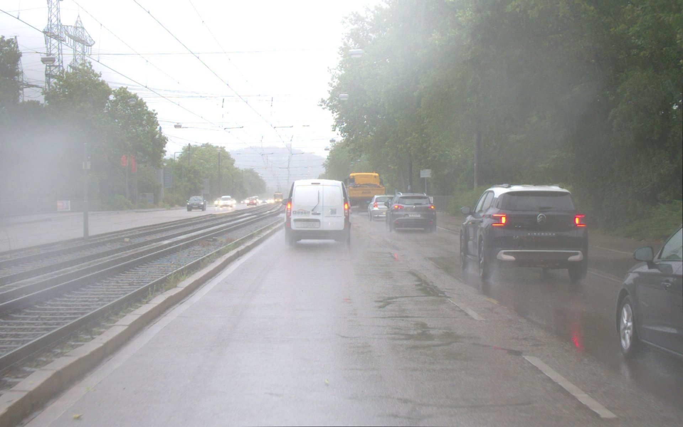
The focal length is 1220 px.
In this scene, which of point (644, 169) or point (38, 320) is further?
point (644, 169)

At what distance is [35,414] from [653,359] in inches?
204

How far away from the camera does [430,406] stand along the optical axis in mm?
8526

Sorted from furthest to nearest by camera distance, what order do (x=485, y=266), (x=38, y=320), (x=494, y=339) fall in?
(x=485, y=266) > (x=38, y=320) > (x=494, y=339)

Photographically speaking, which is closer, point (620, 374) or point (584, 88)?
point (620, 374)

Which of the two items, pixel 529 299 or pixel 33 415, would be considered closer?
pixel 33 415

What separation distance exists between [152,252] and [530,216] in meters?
15.4

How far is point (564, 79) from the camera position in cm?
4092

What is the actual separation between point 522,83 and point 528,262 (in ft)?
68.4

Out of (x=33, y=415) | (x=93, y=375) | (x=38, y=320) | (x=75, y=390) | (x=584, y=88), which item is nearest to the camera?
(x=33, y=415)

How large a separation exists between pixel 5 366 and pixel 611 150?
29837 millimetres

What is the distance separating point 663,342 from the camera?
32.9 feet

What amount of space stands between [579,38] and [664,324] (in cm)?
2936

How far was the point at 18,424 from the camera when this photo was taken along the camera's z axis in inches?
297

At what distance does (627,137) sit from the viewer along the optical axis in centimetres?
3603

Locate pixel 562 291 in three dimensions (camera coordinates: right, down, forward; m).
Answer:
(3.59, 1.32, 19.62)

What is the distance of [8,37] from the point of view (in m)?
77.3

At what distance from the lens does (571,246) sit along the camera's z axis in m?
19.4

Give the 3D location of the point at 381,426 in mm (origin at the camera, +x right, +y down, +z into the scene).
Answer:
(264, 1349, 7623)

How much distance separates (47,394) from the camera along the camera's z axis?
8.46 m

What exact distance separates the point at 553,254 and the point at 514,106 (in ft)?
63.0

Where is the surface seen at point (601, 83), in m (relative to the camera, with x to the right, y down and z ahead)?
(9.37, -4.46, 43.54)

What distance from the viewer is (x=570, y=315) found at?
19.4 metres
